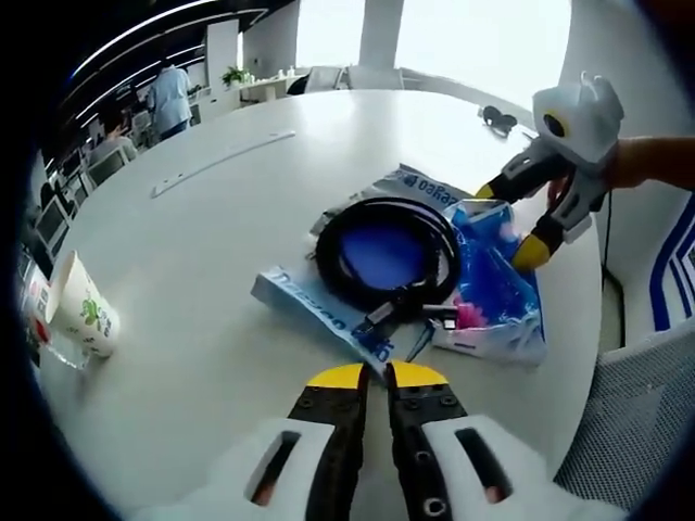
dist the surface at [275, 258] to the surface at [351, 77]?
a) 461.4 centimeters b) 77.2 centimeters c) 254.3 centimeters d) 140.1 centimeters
d)
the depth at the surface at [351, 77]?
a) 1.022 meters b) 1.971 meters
a)
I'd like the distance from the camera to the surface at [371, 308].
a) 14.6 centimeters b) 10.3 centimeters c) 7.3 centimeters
a)
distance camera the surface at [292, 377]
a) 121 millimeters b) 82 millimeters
a)
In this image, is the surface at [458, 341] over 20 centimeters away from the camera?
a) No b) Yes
a)
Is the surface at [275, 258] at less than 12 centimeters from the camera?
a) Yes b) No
b)
